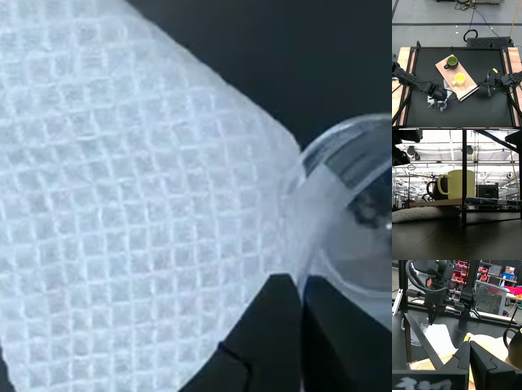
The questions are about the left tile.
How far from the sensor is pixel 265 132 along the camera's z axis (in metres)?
0.156

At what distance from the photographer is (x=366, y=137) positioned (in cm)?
17.5

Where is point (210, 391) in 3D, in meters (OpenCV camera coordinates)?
(0.002, 0.022, 0.063)

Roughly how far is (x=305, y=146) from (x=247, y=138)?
0.030 metres

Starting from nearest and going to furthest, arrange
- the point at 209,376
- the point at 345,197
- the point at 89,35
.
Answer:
the point at 209,376
the point at 89,35
the point at 345,197

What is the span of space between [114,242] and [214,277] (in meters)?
0.030

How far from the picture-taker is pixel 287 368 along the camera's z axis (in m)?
0.068

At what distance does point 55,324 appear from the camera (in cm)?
16.3

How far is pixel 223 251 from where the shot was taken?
0.160 meters

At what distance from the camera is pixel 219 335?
0.164m

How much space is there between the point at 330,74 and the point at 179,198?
6.2 centimetres

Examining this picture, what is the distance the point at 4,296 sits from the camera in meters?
0.161

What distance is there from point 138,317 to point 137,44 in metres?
0.075

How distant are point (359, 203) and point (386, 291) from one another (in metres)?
0.028

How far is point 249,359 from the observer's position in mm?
70

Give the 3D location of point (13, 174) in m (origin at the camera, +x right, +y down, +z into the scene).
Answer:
(-0.049, -0.006, 0.157)

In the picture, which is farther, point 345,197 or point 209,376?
point 345,197

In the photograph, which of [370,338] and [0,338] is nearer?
[370,338]

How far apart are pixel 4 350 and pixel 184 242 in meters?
0.059

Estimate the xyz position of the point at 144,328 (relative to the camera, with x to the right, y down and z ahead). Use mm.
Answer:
(-14, 38, 164)

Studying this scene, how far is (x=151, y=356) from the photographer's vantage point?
16.4 cm

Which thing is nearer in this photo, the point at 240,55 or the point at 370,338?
the point at 370,338

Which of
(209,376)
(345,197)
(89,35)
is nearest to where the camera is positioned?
(209,376)
